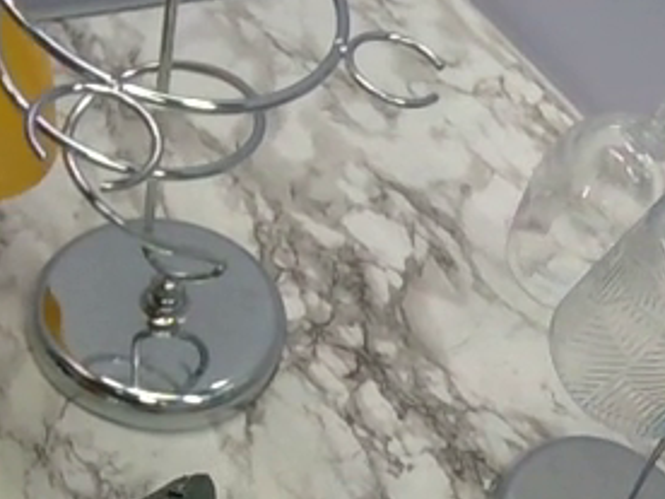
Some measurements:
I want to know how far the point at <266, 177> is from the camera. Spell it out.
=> Seventy centimetres.
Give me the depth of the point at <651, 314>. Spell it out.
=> Thirty centimetres.
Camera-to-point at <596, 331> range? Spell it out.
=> Thirty-two centimetres.
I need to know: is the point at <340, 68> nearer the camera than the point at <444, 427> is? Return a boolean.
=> False
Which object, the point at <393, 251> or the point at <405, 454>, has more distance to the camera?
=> The point at <393, 251>.
